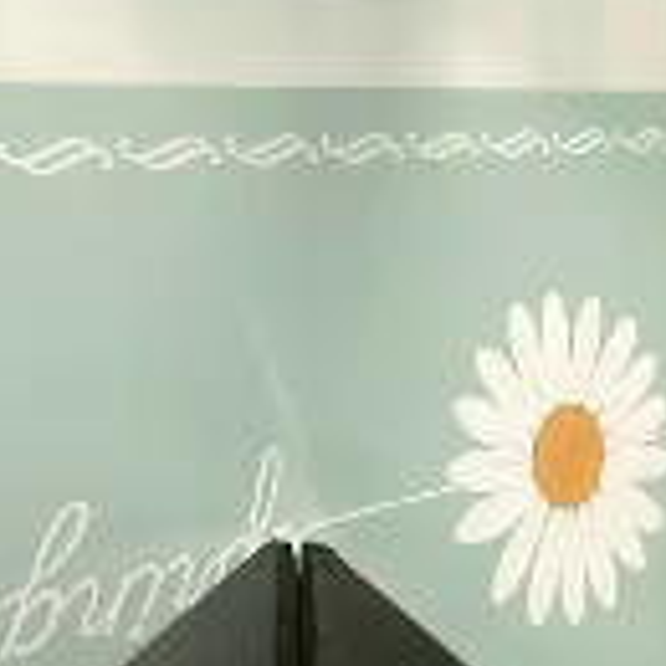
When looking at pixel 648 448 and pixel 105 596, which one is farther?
pixel 648 448

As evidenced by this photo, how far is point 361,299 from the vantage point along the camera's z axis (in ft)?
1.257

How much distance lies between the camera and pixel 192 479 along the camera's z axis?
0.344 meters

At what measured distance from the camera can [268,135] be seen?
363mm

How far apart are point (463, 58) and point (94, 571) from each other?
0.676 feet

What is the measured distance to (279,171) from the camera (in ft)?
1.200

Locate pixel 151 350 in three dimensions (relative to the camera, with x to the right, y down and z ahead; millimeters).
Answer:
(-50, 5, 337)

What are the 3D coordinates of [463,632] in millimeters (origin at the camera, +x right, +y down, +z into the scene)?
(43, 100, 405)

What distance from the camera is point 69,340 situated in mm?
323

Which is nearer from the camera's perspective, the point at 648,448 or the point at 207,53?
the point at 207,53

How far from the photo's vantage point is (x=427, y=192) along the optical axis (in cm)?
40.1

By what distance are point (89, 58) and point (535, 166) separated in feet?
0.557

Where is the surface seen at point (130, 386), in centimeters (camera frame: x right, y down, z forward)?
(-5.5, 1.5, 33.3)

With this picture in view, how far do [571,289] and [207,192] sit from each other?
153 mm

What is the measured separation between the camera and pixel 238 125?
35.7 centimetres

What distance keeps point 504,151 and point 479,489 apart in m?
0.115

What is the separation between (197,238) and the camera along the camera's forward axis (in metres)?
0.348

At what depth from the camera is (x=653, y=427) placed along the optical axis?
1.534ft

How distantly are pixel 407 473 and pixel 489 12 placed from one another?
0.514ft

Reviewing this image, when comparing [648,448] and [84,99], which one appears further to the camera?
[648,448]

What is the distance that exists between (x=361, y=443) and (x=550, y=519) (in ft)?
0.297
